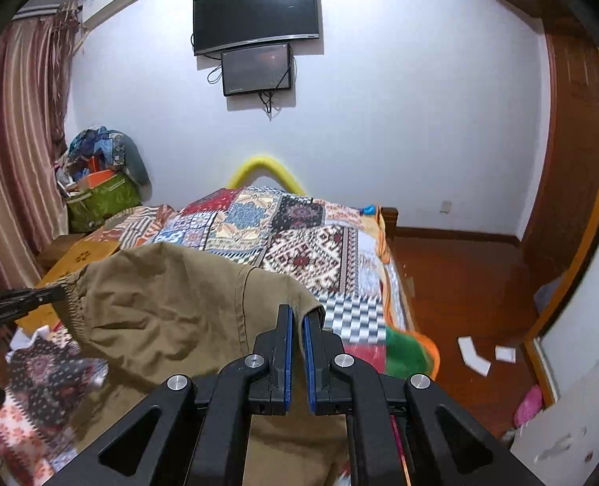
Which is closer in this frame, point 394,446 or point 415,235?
point 394,446

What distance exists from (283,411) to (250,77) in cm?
145.5

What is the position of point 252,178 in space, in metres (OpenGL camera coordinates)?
(-0.301, 0.417, -1.512)

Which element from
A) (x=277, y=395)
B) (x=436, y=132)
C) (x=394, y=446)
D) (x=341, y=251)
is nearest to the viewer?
(x=394, y=446)

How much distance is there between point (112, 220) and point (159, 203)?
0.70 m

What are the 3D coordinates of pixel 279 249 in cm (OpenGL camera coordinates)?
(-4.6, -1.5, -55.4)

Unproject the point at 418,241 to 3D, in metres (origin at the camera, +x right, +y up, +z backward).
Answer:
(0.850, 0.021, -1.605)

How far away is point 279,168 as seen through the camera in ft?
4.81

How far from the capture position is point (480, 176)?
1.34 meters

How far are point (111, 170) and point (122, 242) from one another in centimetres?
87.8

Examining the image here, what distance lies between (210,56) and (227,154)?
0.68 metres

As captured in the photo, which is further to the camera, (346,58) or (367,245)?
(346,58)

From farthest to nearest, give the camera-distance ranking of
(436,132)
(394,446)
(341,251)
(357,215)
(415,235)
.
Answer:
(415,235)
(436,132)
(357,215)
(341,251)
(394,446)

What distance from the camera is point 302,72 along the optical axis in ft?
3.75

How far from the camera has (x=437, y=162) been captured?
135.3 centimetres

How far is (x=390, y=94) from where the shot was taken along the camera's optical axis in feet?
3.81

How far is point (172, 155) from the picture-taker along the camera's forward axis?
1.46 meters

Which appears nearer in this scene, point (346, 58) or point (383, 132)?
point (346, 58)

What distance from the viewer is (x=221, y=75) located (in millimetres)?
1164

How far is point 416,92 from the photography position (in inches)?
44.34

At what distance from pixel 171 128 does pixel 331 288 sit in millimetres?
1535

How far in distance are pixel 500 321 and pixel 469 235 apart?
2.794 ft

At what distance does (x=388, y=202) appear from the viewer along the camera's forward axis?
1.55 metres
